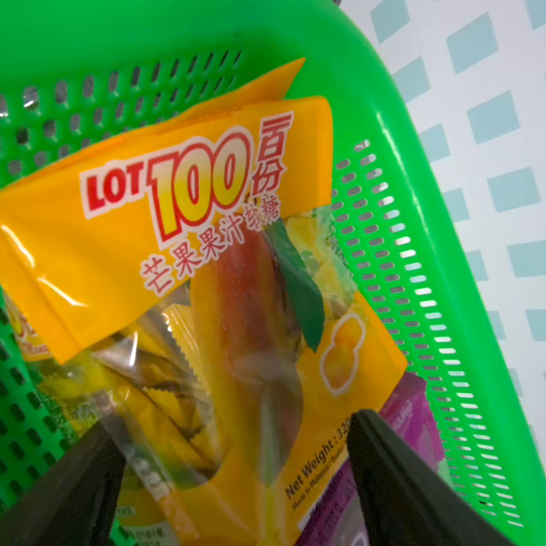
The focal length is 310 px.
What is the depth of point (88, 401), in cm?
8.8
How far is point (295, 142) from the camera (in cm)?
13.4
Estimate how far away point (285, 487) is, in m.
0.116
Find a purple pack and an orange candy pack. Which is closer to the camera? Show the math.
Purple pack: pixel (336, 524), depth ~ 12.5 cm
Orange candy pack: pixel (160, 251), depth ~ 10.3 cm
Compare the depths: 10.3 < 12.5
Closer to the camera: orange candy pack
